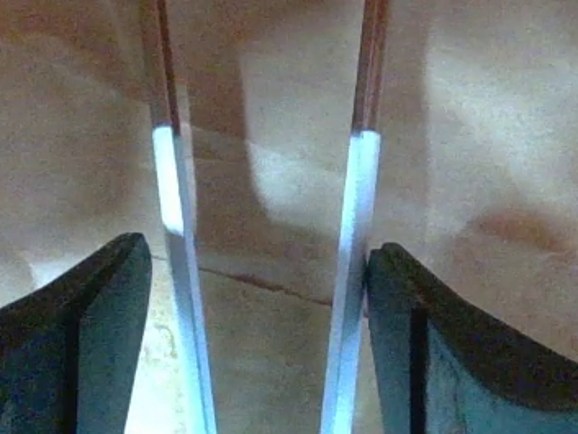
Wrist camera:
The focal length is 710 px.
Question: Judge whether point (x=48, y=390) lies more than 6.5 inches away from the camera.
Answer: No

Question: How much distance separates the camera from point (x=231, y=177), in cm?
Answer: 15.9 centimetres

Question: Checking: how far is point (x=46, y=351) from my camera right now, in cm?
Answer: 8.8 centimetres

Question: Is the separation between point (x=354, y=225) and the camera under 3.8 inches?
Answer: No

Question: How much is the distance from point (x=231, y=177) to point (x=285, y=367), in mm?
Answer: 45 millimetres

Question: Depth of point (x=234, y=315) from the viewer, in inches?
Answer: 6.5 inches

